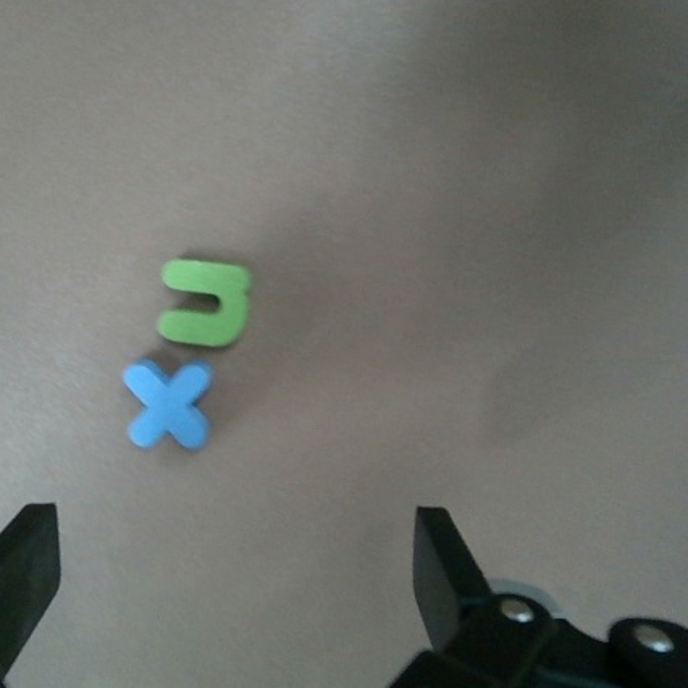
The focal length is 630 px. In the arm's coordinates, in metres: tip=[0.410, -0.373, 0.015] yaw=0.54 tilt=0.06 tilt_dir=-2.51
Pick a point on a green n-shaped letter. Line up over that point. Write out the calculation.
Green n-shaped letter: at (181, 325)
Where the gripper would land: (245, 507)
Error right in the picture ~ -0.015 m
Error up in the picture ~ 0.056 m
Picture right, in the arm's axes = (cos(yaw), sin(yaw)) = (cos(0.54), sin(0.54)) = (0.858, 0.514)
Picture up, in the arm's axes = (-sin(yaw), cos(yaw)) = (-0.514, 0.858)
Move = error right * picture right + error up * picture up = -0.015 * (0.858, 0.514) + 0.056 * (-0.514, 0.858) = (-0.042, 0.040) m
Goal = tip + move = (0.410, -0.373) + (-0.042, 0.040) = (0.368, -0.333) m
Distance to move = sqrt((-0.042)**2 + 0.040**2) = 0.058 m
Already lined up (within 0.02 m)? 0.058 >= 0.02, so no
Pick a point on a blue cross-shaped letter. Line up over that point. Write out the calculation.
Blue cross-shaped letter: at (170, 412)
Where the gripper would land: (245, 507)
Error right in the picture ~ -0.020 m
Error up in the picture ~ 0.031 m
Picture right, in the arm's axes = (cos(yaw), sin(yaw)) = (cos(0.54), sin(0.54)) = (0.858, 0.514)
Picture up, in the arm's axes = (-sin(yaw), cos(yaw)) = (-0.514, 0.858)
Move = error right * picture right + error up * picture up = -0.020 * (0.858, 0.514) + 0.031 * (-0.514, 0.858) = (-0.033, 0.016) m
Goal = tip + move = (0.410, -0.373) + (-0.033, 0.016) = (0.377, -0.357) m
Distance to move = sqrt((-0.033)**2 + 0.016**2) = 0.037 m
Already lined up (within 0.02 m)? 0.037 >= 0.02, so no
